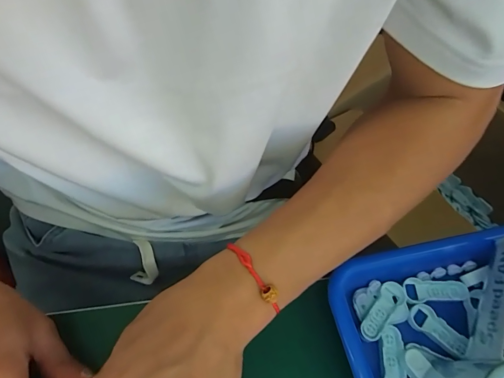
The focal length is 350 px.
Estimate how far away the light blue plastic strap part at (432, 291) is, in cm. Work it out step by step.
Edges: (404, 290), (468, 290)
Actual size ≈ 5.0 cm
Size in the image = 468 − 404 = 64 px
Depth = focal length × actual size ÷ size in the image = 350 × 5.0 ÷ 64 = 27.3 cm
